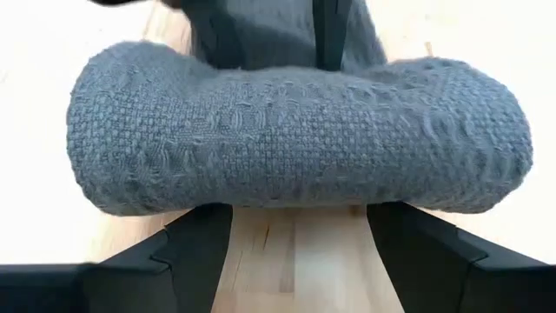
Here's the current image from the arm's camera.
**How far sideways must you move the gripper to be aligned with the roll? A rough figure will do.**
Left: 6 mm.

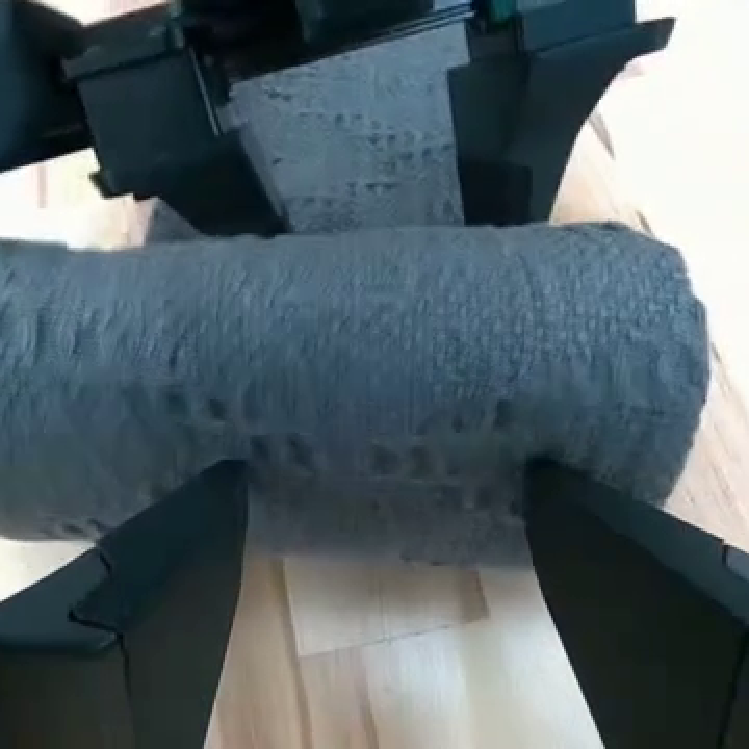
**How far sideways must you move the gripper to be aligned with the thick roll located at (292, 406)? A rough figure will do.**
Left: 17 mm.

